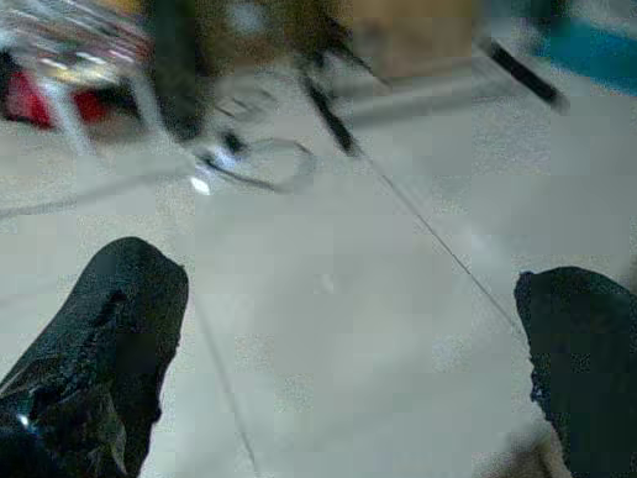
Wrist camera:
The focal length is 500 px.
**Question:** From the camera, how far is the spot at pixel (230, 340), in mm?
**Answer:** The spot at pixel (230, 340) sits about 906 millimeters away.

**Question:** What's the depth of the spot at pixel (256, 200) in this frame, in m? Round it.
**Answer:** 1.12 meters, roughly.

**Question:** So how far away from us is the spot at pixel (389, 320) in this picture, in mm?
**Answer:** Estimated at 909 millimeters.

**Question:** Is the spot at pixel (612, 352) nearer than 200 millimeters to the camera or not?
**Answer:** yes

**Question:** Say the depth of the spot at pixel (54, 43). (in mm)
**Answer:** The camera is 1045 millimeters from the spot at pixel (54, 43).

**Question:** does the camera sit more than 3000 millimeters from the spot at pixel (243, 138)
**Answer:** no

